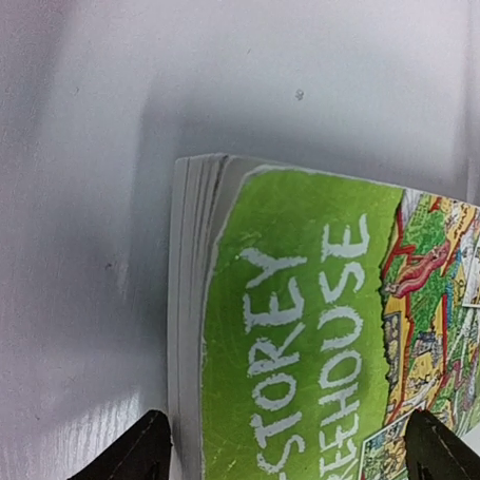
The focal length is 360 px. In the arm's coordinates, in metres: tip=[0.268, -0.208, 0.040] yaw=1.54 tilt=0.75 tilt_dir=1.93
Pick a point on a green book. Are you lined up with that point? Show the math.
Green book: pixel (312, 349)
Going straight down, the gripper lands at: (294, 428)
Error right in the image ≈ 0.005 m
Error up in the image ≈ 0.025 m
Image right, in the arm's axes = (cos(yaw), sin(yaw)) = (cos(1.54), sin(1.54)) = (0.031, 1.000)
Image up, in the arm's axes = (-sin(yaw), cos(yaw)) = (-1.000, 0.031)
Move = error right · image right + error up · image up = 0.005 · (0.031, 1.000) + 0.025 · (-1.000, 0.031) = (-0.025, 0.006) m
Goal = tip + move = (0.268, -0.208) + (-0.025, 0.006) = (0.243, -0.202) m
Distance to move = √((-0.025)² + 0.006²) = 0.026 m
Lined up (within 0.02 m)? 0.026 ≥ 0.02, so no
